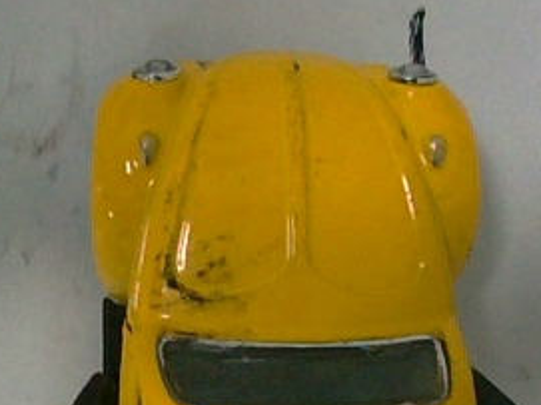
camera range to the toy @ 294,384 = 3.1 inches
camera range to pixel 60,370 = 4.1 inches
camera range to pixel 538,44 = 4.9 inches
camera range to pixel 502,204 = 4.8 inches
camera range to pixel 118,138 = 3.5 inches
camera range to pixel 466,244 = 3.7 inches
